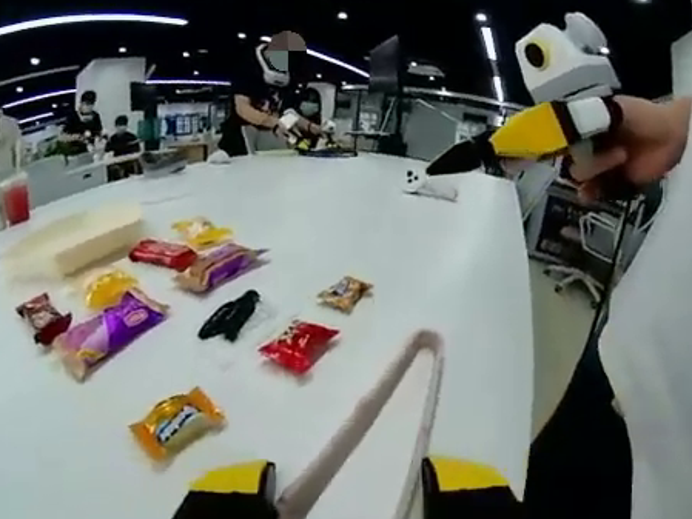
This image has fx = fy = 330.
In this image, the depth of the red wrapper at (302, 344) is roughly 7.2 in.
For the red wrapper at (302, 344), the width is 1.0 in.
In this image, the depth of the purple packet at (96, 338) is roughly 6.3 in.
